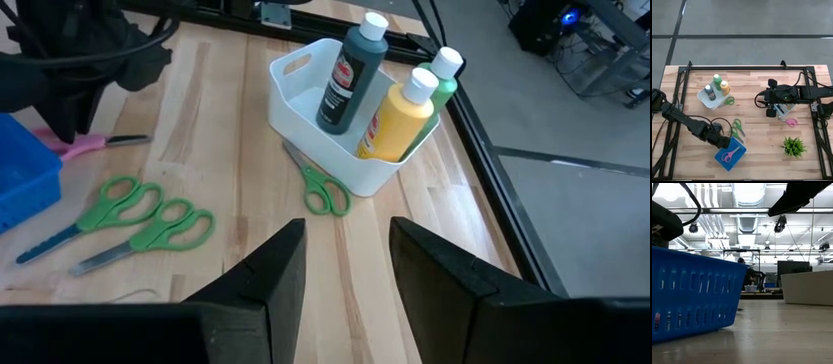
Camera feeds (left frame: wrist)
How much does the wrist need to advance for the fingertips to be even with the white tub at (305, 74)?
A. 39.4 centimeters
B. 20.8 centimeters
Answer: A
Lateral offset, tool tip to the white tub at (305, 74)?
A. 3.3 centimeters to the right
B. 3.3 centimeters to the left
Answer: B
